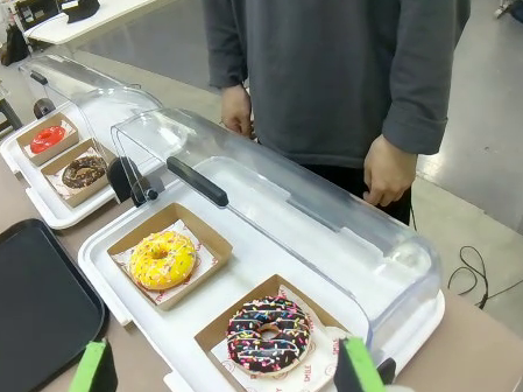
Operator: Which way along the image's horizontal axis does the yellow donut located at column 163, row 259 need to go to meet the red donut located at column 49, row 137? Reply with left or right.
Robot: left
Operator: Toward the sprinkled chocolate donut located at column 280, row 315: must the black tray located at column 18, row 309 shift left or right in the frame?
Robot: right
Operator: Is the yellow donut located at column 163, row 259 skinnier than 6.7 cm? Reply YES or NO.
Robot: NO
